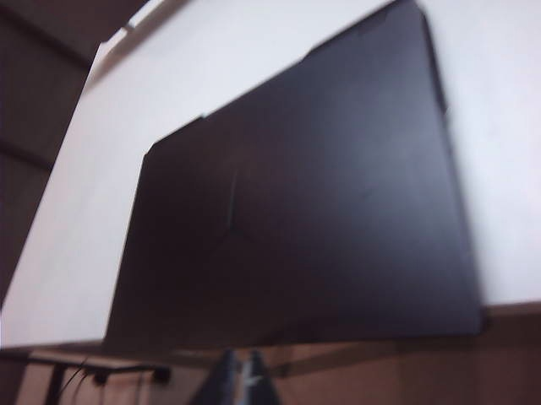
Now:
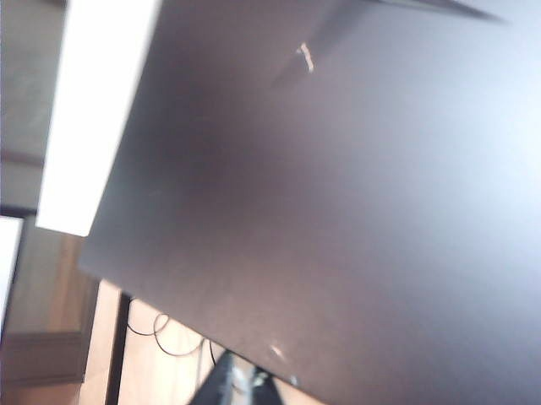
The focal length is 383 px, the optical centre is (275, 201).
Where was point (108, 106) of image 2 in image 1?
[71, 232]
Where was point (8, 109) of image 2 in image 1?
out of view
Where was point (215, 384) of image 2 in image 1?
on the gripper
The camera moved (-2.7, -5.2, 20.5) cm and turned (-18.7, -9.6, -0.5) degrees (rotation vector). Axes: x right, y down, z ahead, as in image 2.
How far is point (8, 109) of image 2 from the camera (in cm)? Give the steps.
Same point in image 1: out of view, so can't triangulate
Estimated depth ~ 96.4 cm
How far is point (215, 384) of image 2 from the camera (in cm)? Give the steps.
Same point in image 1: it moves with the camera, so can't triangulate
Estimated depth ~ 8.3 cm
